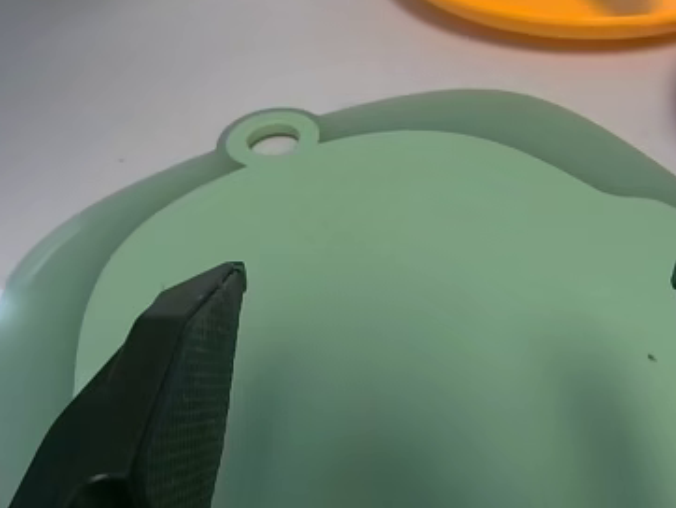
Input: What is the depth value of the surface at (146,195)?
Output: About 26.4 cm
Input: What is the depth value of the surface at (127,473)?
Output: About 8.0 cm
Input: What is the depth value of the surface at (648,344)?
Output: About 19.3 cm
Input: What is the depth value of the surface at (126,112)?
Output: About 30.5 cm
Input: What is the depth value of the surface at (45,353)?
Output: About 21.9 cm
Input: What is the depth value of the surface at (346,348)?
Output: About 20.7 cm
